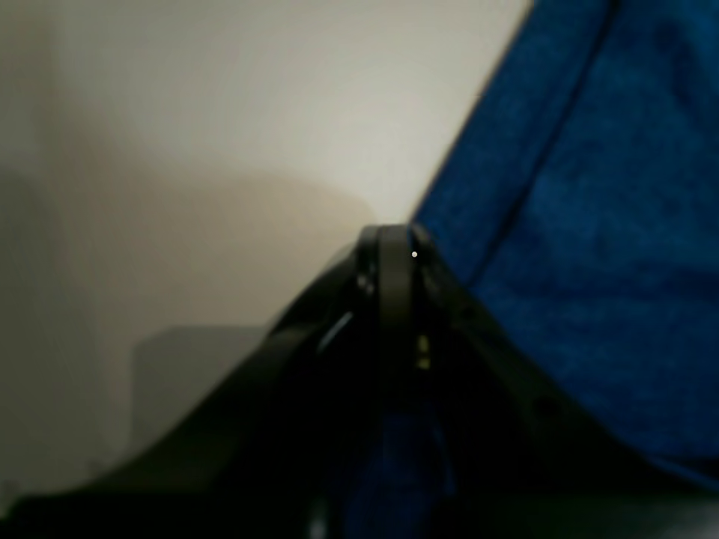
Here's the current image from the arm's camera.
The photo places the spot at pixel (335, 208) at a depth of 124 mm.
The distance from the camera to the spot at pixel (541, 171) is 114 mm.
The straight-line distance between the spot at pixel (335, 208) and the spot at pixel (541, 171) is 61 mm.
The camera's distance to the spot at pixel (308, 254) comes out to 125 mm.
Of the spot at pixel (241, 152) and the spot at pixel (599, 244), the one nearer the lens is the spot at pixel (599, 244).
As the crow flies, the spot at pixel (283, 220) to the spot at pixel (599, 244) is 92 mm.
